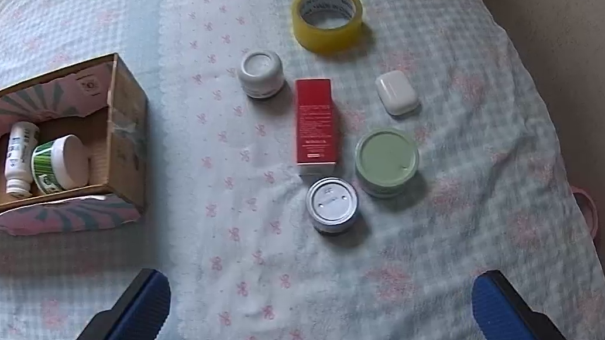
The horizontal direction the white rounded earbud case near (397,92) must move in the image to reach the small white-capped jar near (261,74) is left.
In this shot, the vertical image direction of the small white-capped jar near (261,74) with respect to the pale green round tin near (387,161) is up.
To reach the small white-capped jar near (261,74), the pale green round tin near (387,161) would have to move horizontally in the image, toward the left.
the on-screen vertical direction for getting the red rectangular carton near (316,128) to the small white-capped jar near (261,74) is up
Vertical direction of the silver-lidded little jar near (333,206) from the white rounded earbud case near (397,92) in the frame: down
